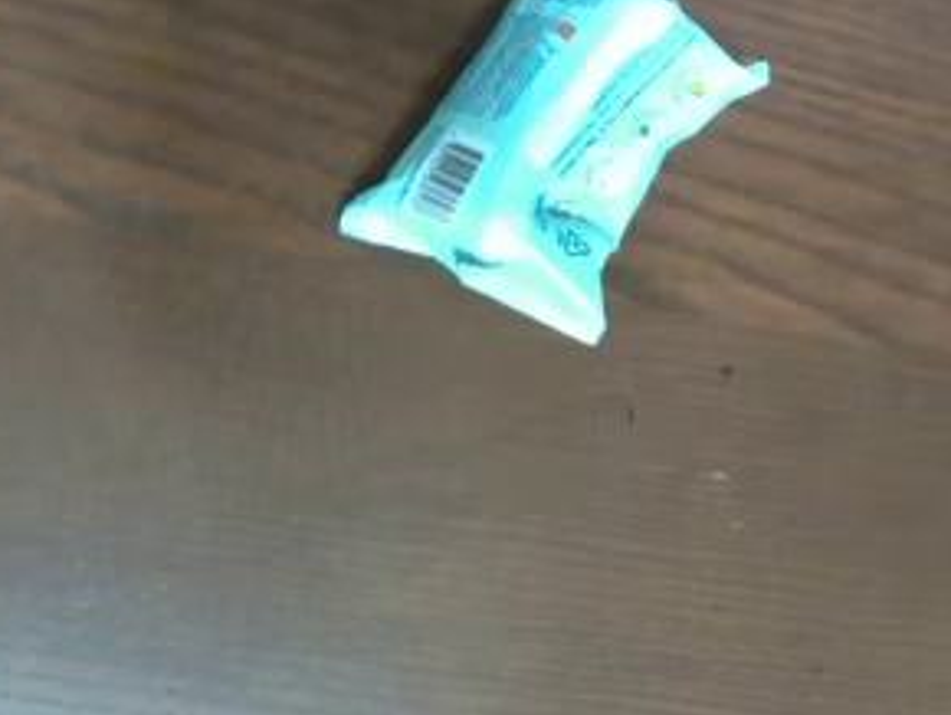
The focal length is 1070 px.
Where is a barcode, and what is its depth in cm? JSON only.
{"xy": [447, 178], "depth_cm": 30.9}
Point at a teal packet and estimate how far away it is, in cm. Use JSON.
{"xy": [598, 80], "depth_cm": 31.8}
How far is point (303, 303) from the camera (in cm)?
33.3
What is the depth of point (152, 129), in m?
0.32
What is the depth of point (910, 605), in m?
0.38
